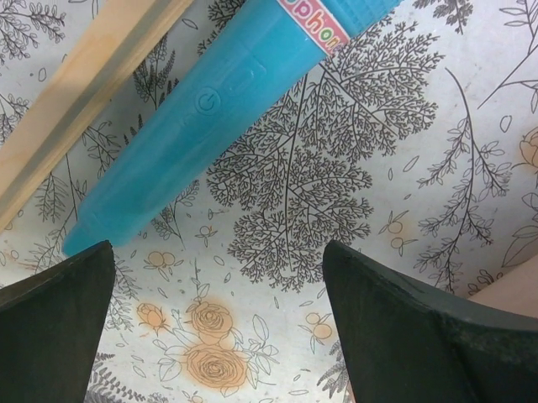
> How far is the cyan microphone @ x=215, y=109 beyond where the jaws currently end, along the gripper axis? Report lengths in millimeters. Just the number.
30
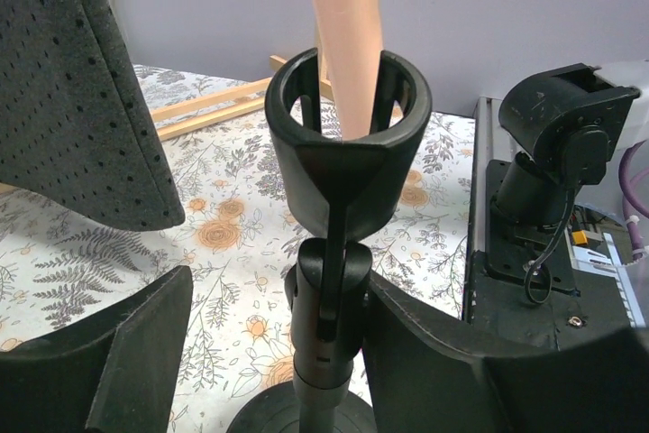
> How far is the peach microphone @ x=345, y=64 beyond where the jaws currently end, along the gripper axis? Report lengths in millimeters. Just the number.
118
